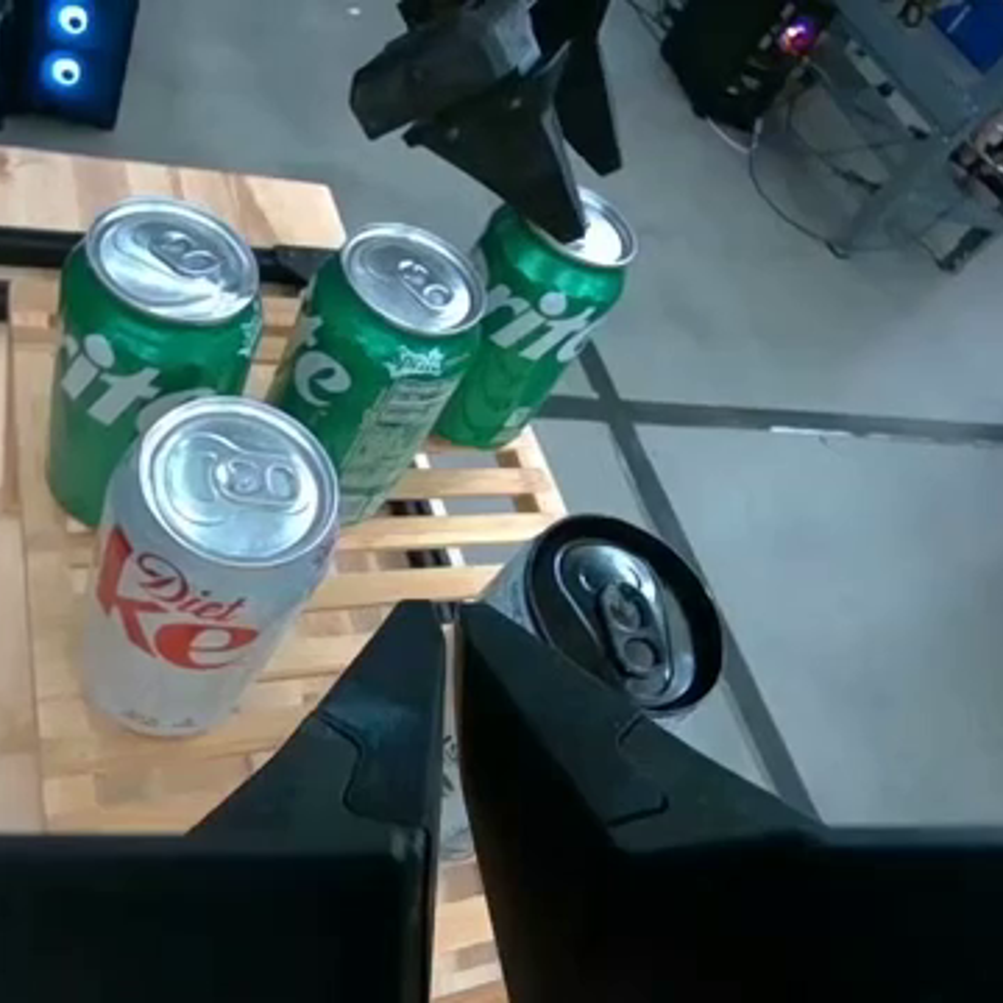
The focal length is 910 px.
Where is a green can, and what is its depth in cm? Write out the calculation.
Position in the image: (157, 307)
Opposite edges: (60, 356), (246, 371)
Size in the image = √((246 - 60)² + (371 - 356)²) = 187 px
Real size ≈ 5.8 cm
Distance from the camera = focal length × real size / size in the image = 910 × 5.8 / 187 = 28.2 cm
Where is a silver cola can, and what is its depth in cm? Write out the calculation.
Position in the image: (221, 491)
Opposite edges: (99, 547), (312, 589)
Size in the image = √((312 - 99)² + (589 - 547)²) = 217 px
Real size ≈ 5.8 cm
Distance from the camera = focal length × real size / size in the image = 910 × 5.8 / 217 = 24.3 cm
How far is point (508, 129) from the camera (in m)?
0.317
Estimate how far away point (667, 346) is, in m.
2.349
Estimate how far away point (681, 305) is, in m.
2.493
